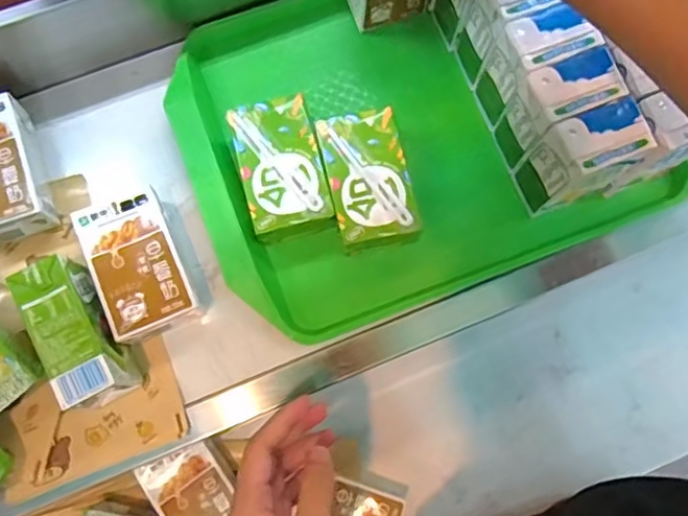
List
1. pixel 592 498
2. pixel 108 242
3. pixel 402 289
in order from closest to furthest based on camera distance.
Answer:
pixel 592 498
pixel 108 242
pixel 402 289

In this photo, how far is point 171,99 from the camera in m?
0.514

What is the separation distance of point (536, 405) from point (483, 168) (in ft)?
0.813

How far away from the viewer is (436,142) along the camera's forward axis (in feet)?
1.755

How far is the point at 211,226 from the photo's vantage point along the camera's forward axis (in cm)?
49.6

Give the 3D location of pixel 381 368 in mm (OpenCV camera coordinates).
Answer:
(38, 110, 611)

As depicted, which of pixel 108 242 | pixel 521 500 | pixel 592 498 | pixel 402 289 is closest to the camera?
pixel 592 498

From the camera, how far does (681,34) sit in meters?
0.331

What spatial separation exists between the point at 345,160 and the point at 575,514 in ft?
0.990

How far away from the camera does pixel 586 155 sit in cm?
41.8

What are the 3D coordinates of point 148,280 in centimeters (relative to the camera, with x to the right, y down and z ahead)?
(-15.0, 1.7, 47.6)

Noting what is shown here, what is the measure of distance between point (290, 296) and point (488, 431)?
0.820ft

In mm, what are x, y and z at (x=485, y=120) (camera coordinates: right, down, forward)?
(124, -120, 534)

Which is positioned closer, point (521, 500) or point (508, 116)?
point (508, 116)

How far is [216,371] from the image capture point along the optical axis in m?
0.501

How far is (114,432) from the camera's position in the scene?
1.584ft

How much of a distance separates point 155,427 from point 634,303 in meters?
0.467

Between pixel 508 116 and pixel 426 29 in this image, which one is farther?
pixel 426 29

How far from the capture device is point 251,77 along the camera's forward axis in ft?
1.793

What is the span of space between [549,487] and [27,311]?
0.483 metres

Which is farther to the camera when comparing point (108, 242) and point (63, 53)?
point (63, 53)

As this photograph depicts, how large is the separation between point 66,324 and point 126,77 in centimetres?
25.2

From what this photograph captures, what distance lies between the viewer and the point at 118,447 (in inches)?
18.85
